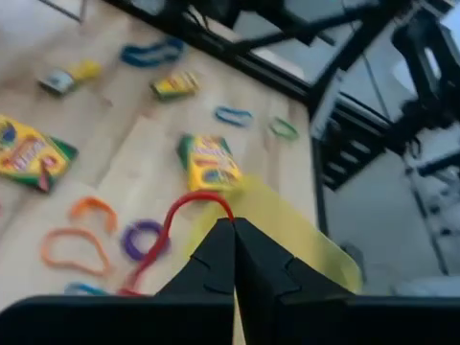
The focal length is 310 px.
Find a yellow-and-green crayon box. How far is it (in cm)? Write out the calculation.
Position in the image: (203, 149)
Opposite edges: (182, 162), (235, 162)
Size in the image = 235 - 182 = 53 px
Real size ≈ 7.7 cm
Depth = focal length × real size / size in the image = 310 × 7.7 / 53 = 45.0 cm
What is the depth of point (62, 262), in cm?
30.1
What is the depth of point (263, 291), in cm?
6.9
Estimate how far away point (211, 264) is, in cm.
7.1
